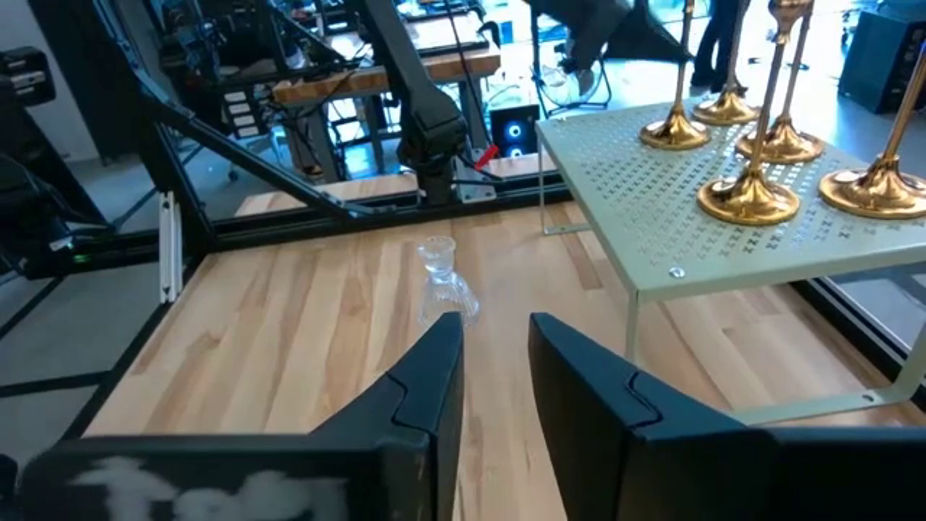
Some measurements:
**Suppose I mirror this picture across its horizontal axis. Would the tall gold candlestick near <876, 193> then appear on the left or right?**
Right.

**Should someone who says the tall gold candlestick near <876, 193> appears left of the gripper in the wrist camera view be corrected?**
Yes.

